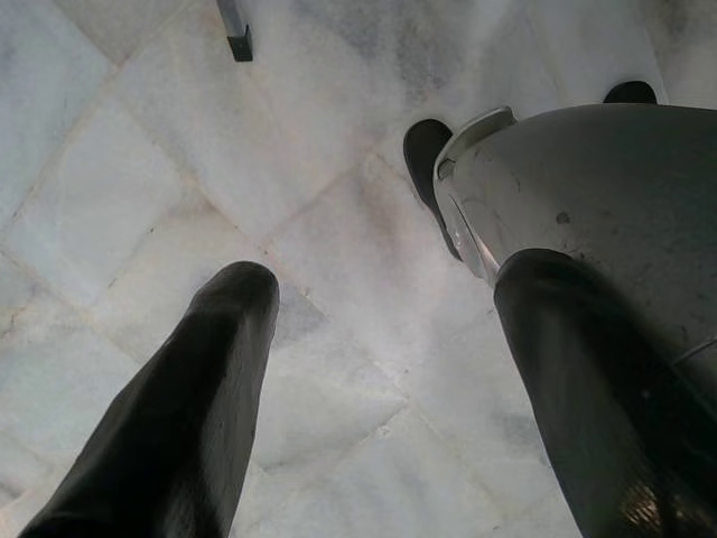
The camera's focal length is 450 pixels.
Prompt: Between the spot at pixel (21, 410) and the spot at pixel (487, 499), what's the distance, in cm? Number only.
Response: 71.4

Prompt: Judging by depth only, is the spot at pixel (402, 485) nearer to the viewer than the spot at pixel (483, 75)?
Response: no

Prompt: Which is closer: the spot at pixel (208, 89), the spot at pixel (29, 351)?
Response: spot at pixel (208, 89)

Prompt: What's the straight distance from the spot at pixel (208, 89) over to the spot at pixel (29, 351), in cm? Number only.
Response: 45.2

Prompt: Can you tell how far the spot at pixel (487, 499) is from the camera, in cm? Number only.
Response: 69.7

Prompt: How far into the scene is the spot at pixel (21, 410), counting from the camera, in cm? Number only.
Response: 67.2

Prompt: Depth of the spot at pixel (56, 297) from the viewer, in cm? Number only.
Response: 62.4

